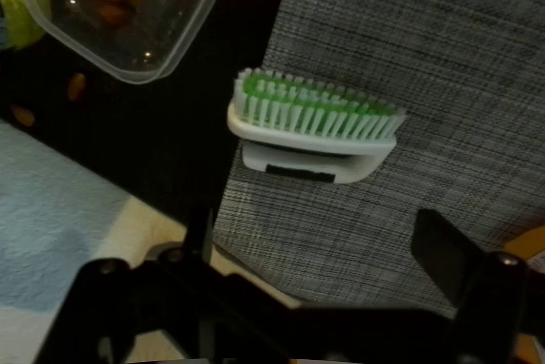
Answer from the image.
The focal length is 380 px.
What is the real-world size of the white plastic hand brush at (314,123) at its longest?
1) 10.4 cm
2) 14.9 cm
1)
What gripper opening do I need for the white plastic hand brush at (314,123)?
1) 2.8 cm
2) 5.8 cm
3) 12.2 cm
2)
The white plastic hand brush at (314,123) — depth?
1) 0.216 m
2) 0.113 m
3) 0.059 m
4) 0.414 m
1)
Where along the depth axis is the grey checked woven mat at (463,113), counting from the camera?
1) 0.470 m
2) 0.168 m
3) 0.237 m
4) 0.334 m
3)
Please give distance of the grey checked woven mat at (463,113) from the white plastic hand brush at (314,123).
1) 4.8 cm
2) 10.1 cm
2)
